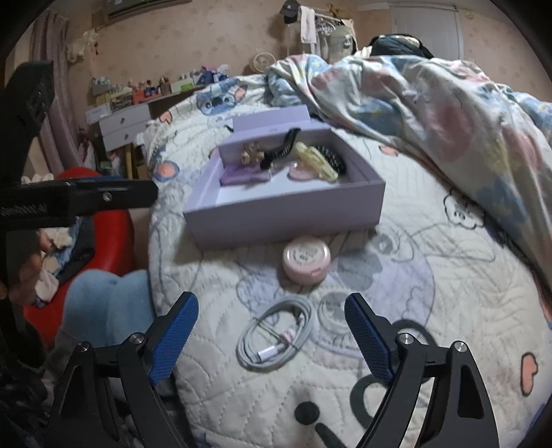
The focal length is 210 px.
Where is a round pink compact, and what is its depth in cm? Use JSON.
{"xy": [307, 257], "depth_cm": 20.7}
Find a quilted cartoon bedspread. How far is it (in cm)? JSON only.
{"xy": [395, 109], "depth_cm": 38.3}
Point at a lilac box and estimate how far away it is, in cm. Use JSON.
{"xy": [282, 209], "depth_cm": 21.4}
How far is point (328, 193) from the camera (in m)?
0.204
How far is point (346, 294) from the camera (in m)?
0.189
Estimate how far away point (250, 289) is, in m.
0.206
